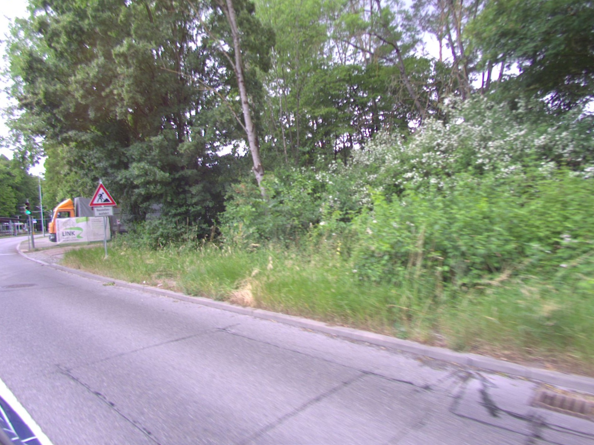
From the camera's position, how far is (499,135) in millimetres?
9714

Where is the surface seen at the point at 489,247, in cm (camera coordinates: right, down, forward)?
(237, 30, 462)

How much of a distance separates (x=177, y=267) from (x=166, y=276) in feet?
1.30

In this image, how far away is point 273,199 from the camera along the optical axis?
10.3 metres

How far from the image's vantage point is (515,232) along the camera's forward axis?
529 cm

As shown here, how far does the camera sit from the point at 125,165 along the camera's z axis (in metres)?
13.7

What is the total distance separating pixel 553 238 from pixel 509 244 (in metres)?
0.53

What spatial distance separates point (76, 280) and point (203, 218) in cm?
461

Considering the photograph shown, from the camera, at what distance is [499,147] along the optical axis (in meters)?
9.61

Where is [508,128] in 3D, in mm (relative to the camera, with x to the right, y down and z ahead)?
(5692, -2471, 10062)

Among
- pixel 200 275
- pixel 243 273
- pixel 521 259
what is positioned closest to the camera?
pixel 521 259

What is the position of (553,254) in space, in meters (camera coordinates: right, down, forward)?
(3.29, 0.40, 4.80)

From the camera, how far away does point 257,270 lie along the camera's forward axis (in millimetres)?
7263

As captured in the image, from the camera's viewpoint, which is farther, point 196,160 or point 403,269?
point 196,160

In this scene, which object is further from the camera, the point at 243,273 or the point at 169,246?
the point at 169,246

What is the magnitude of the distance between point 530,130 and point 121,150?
1280cm

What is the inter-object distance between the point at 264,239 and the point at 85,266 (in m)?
6.68

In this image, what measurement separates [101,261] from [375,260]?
9.42 m

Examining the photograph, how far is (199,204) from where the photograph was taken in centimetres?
1328

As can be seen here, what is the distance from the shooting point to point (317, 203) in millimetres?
11037

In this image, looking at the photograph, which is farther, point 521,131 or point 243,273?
point 521,131

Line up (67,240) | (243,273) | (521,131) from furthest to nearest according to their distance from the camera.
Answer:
(67,240)
(521,131)
(243,273)

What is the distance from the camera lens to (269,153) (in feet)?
73.2
